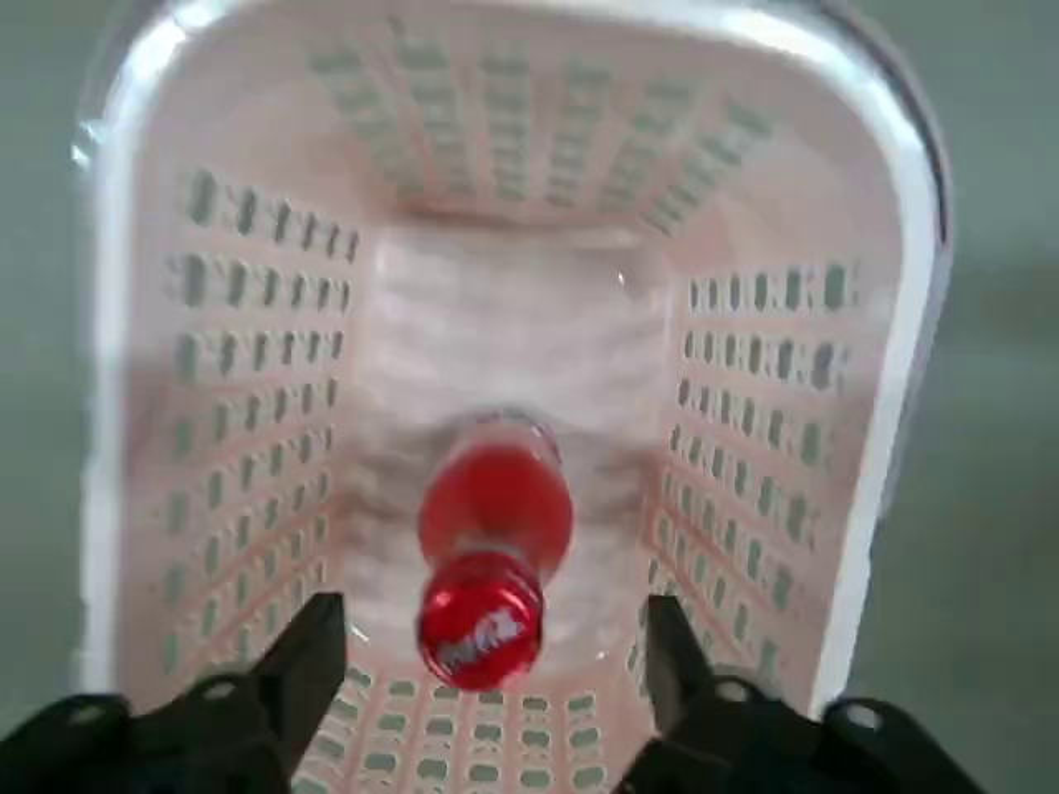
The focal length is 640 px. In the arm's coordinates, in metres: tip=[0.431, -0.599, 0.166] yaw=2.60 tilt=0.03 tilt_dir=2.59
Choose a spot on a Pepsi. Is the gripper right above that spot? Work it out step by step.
Pepsi: pixel (498, 505)
Spot straight below the gripper: (498, 614)
Gap right in the image ≈ -0.001 m
Gap up in the image ≈ 0.018 m
Image right, in the arm's axes = (cos(yaw), sin(yaw)) = (cos(2.60), sin(2.60)) = (-0.857, 0.516)
Image up, in the arm's axes = (-sin(yaw), cos(yaw)) = (-0.516, -0.857)
Move = gap right × image right + gap up × image up = -0.001 × (-0.857, 0.516) + 0.018 × (-0.516, -0.857) = (-0.008, -0.016) m
Target = tip + move = (0.431, -0.599) + (-0.008, -0.016) = (0.423, -0.615) m
Length of the move = √((-0.008)² + (-0.016)²) = 0.018 m
Lined up (within 0.02 m)? 0.018 < 0.02, so yes
